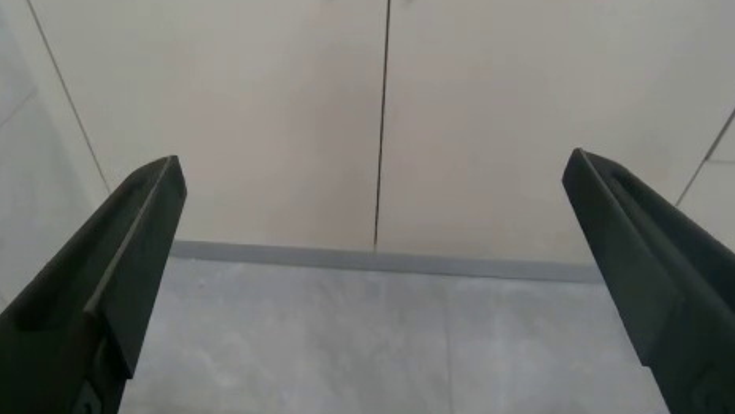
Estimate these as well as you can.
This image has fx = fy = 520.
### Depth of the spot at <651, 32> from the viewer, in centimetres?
around 55.9cm

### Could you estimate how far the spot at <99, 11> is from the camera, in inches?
around 21.8in

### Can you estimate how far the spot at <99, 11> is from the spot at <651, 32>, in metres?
around 0.604m

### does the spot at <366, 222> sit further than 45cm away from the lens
yes

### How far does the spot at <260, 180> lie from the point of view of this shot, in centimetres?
around 72.2cm

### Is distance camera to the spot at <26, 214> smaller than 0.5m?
no

